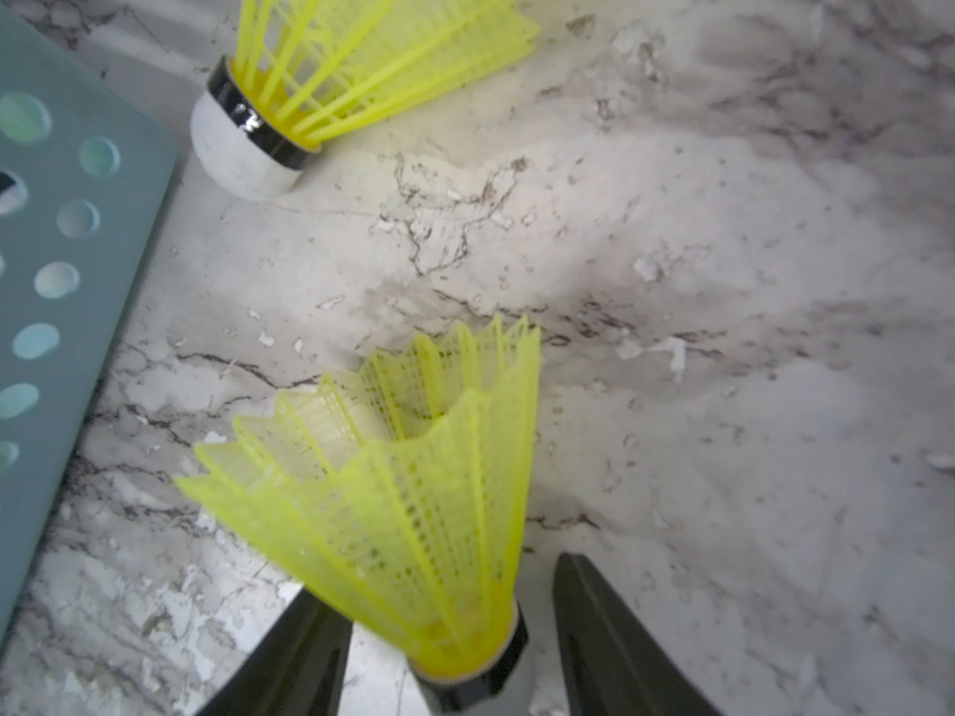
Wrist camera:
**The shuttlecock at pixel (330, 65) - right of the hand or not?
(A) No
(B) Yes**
A

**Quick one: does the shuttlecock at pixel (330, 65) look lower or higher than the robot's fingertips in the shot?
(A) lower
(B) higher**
B

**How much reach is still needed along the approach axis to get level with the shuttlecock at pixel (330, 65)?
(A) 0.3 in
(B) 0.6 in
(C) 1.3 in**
C

